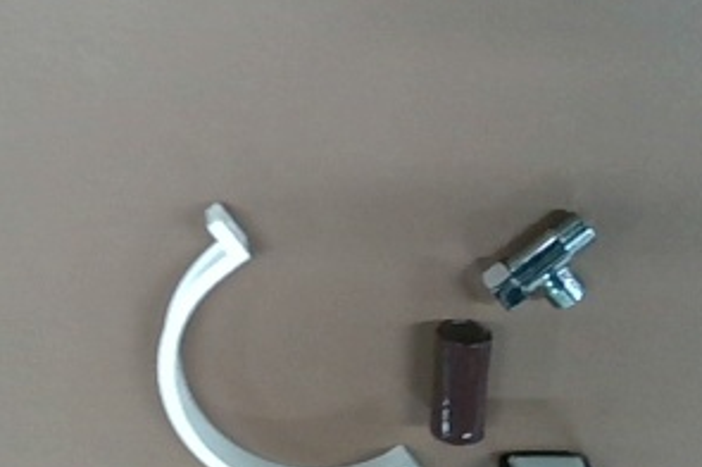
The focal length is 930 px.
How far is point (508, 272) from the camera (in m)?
0.463
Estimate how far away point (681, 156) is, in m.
0.462
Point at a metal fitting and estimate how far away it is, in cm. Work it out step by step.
Location: (534, 270)
Endpoints: (508, 306), (594, 234)
Apparent size = sqrt((594 - 508)**2 + (306 - 234)**2) = 112 px
True size ~ 5.5 cm
Distance = focal length * true size / apparent size = 930 * 5.5 / 112 = 45.7 cm
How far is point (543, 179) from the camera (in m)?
0.466
